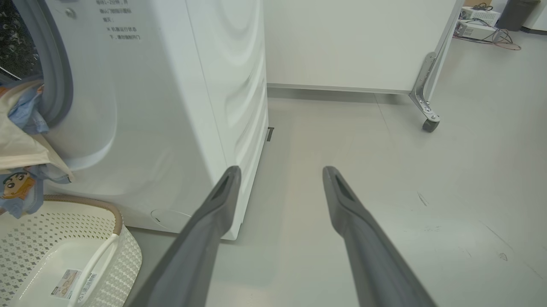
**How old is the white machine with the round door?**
The photo can't show how old the machine is.

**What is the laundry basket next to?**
The basket is on the floor next to the white washing machine.

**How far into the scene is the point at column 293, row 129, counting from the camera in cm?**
81.1 centimetres.

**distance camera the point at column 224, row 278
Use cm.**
44.1 centimetres.

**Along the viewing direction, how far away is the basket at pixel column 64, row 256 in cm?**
46.1 centimetres.

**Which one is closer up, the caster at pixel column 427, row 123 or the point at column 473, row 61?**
The caster at pixel column 427, row 123.

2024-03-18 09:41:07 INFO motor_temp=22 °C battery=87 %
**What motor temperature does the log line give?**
The log line gives a motor temperature of 22 °C.

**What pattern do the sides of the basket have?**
The sides of the basket are covered in rows of small holes.

